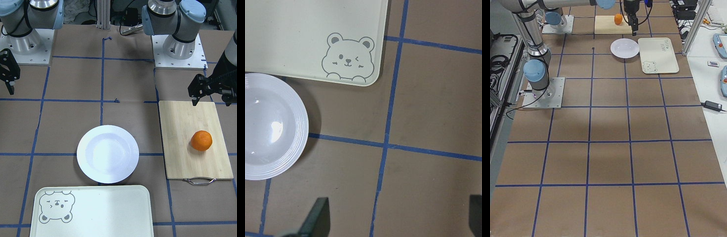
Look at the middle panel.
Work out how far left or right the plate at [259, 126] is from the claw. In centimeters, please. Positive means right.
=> -28.0
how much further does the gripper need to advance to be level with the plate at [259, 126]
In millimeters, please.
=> 344
